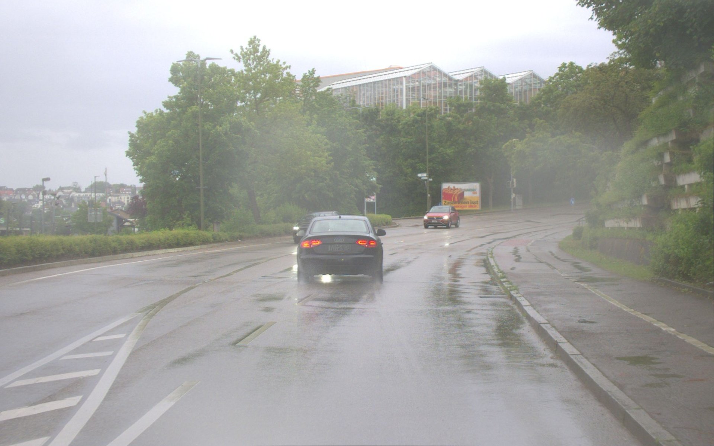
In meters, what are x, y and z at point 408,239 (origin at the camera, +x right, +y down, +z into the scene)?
(1.05, 0.40, 24.99)

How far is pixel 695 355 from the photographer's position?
11.7 metres

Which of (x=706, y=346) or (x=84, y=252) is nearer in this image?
(x=706, y=346)

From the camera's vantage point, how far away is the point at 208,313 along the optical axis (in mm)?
17223

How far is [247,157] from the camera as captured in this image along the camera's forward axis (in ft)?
195

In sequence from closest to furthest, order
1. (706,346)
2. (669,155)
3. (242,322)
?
(706,346)
(242,322)
(669,155)

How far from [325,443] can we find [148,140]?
171 feet

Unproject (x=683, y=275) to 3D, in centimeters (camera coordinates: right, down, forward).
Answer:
(585, 102, 2269)

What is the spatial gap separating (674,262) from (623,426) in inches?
600

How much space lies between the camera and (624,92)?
49893 millimetres

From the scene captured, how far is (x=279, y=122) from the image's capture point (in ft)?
215

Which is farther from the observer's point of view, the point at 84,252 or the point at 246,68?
the point at 246,68

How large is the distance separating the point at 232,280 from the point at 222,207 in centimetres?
3363

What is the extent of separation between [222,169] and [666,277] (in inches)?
1507

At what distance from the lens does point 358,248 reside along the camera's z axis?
81.1 ft

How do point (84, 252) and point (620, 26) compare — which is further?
point (620, 26)

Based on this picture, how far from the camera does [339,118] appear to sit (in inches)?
3047

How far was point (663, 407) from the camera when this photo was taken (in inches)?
340

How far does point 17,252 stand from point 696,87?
711 inches

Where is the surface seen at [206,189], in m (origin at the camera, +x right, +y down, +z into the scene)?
(-6.74, -1.30, 57.97)

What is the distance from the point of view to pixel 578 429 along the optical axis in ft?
27.9

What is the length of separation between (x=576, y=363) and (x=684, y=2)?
2272cm

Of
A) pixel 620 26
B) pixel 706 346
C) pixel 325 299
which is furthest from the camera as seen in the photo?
pixel 620 26
